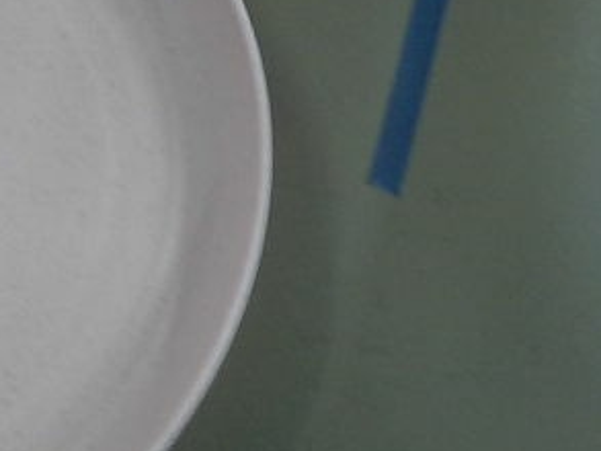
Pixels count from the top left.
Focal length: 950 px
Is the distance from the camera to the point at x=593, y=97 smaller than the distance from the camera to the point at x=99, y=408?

no

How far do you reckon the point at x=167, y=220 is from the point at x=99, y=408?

around 4.7 cm

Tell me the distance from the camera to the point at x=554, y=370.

around 26.5 cm

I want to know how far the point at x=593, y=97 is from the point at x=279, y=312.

around 11.1 cm

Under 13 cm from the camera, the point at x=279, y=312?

no

